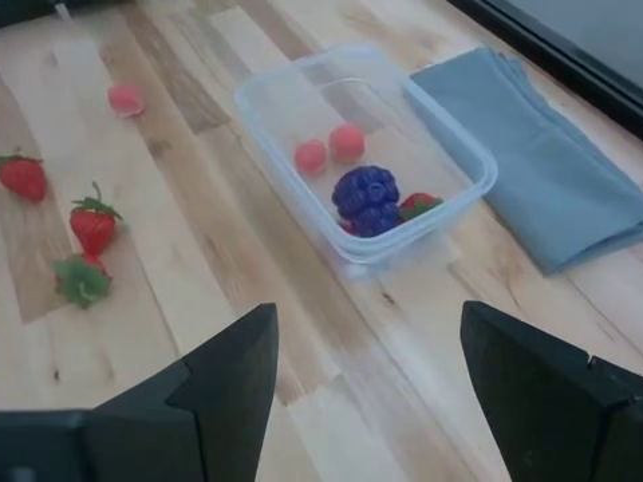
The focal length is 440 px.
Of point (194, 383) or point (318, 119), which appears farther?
point (318, 119)

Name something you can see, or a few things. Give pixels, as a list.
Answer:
- clear tupperware (279, 85)

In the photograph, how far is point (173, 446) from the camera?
0.168 ft

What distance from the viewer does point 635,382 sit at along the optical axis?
0.064 metres

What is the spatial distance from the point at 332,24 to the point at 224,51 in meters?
0.132

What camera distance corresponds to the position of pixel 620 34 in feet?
6.956

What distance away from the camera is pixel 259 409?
0.282 feet

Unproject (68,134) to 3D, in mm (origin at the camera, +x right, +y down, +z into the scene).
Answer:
(-241, -102, 419)

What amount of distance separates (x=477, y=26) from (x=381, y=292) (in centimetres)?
37.3

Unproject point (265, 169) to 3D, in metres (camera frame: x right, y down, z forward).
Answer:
(-0.049, -0.064, 0.390)

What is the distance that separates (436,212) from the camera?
25.7 centimetres

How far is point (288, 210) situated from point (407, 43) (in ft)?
0.872

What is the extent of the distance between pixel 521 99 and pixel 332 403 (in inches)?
12.98

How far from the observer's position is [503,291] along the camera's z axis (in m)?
0.321

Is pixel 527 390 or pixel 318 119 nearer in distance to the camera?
pixel 527 390

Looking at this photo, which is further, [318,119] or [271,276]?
[318,119]

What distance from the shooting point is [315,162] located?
0.373 m

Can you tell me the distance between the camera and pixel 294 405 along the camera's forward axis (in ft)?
0.915
